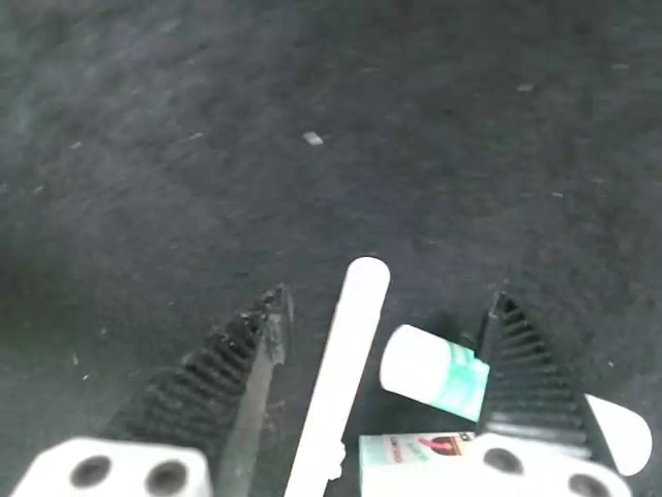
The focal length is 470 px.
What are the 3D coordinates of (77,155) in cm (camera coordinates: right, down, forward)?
(-7.2, -2.5, 13.8)

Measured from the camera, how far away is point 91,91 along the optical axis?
13.3 cm

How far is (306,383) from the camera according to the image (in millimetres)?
157

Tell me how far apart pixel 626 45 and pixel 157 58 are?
132mm

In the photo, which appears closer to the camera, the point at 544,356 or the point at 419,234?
the point at 544,356

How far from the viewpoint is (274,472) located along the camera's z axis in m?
0.166

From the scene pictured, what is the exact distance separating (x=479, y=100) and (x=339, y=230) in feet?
0.181

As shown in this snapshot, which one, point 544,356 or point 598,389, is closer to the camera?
point 544,356

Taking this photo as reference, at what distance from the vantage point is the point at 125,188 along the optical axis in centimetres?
14.0

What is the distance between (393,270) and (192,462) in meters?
0.087

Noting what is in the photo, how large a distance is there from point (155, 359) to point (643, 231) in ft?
0.526

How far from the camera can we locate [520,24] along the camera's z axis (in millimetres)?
131

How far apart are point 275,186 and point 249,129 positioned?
18 mm

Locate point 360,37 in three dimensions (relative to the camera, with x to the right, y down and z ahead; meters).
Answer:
(0.010, -0.057, 0.131)

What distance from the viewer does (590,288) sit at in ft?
0.493

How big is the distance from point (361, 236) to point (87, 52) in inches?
3.69

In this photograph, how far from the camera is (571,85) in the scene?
0.135 meters

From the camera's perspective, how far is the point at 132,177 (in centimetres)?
14.0

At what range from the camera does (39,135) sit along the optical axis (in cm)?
13.6

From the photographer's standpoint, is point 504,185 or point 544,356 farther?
point 504,185

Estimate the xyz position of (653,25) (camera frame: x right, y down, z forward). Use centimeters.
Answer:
(9.2, -6.1, 13.1)
